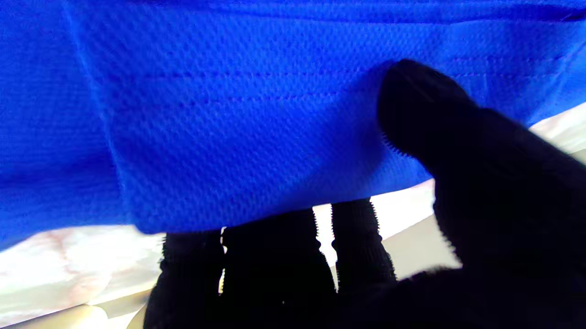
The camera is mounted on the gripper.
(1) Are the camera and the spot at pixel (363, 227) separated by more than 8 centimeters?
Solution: Yes
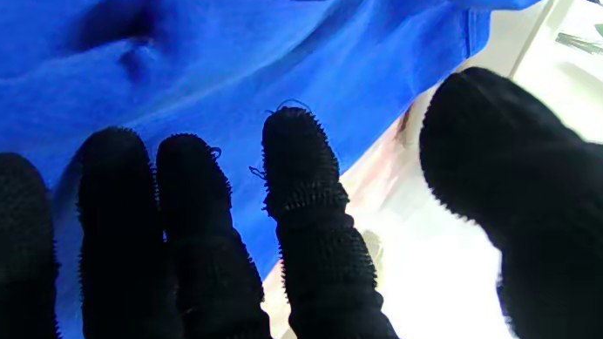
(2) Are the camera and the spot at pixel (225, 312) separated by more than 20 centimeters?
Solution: No
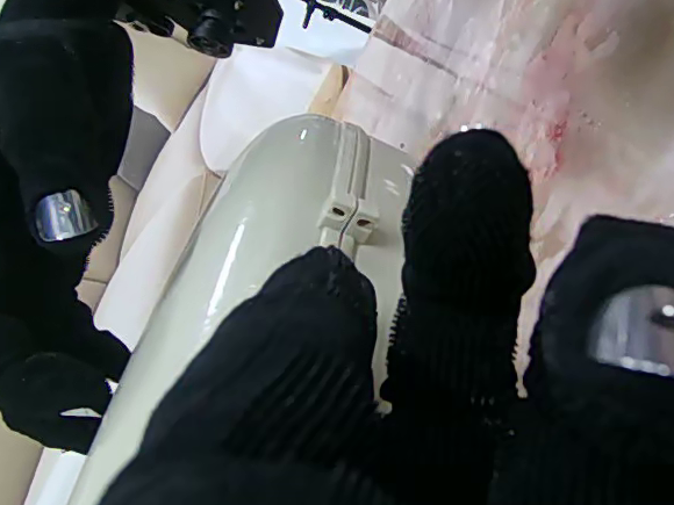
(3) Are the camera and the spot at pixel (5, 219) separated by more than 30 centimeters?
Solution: No
